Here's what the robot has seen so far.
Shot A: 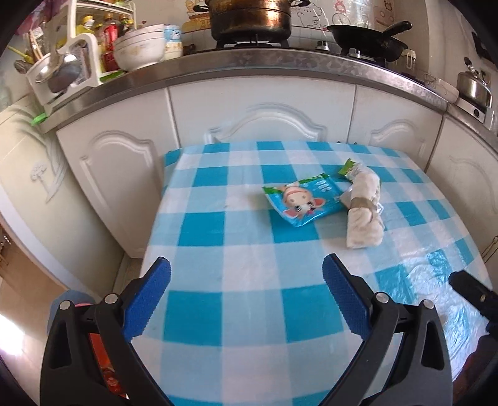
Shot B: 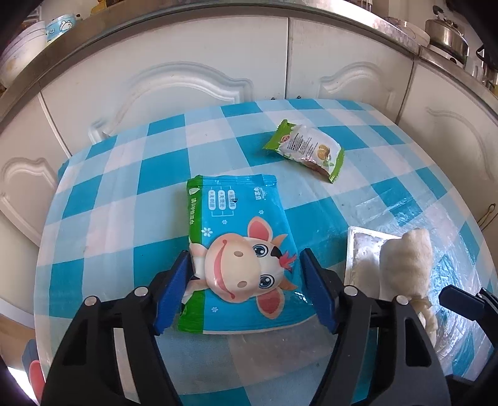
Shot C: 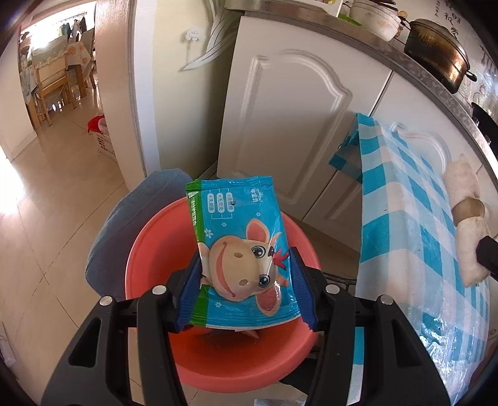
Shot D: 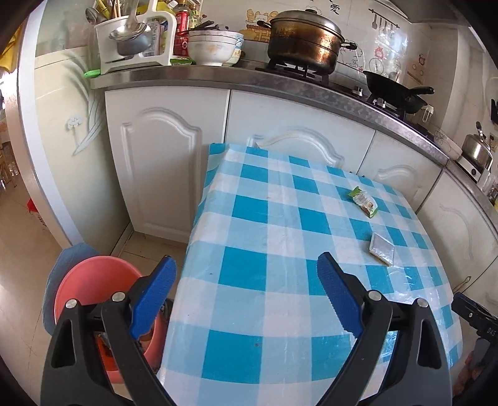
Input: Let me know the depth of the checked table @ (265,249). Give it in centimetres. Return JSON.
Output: {"value_cm": 25.4}
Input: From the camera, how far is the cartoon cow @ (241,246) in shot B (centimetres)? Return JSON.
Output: {"value_cm": 11.5}
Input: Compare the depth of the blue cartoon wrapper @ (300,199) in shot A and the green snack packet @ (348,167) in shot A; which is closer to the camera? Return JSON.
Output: {"value": "blue cartoon wrapper"}
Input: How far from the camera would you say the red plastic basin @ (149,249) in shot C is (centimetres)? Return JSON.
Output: {"value_cm": 19.7}
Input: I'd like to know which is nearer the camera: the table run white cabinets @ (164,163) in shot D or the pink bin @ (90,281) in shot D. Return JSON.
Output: {"value": "pink bin"}
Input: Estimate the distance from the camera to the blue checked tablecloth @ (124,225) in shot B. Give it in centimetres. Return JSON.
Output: {"value_cm": 14.0}
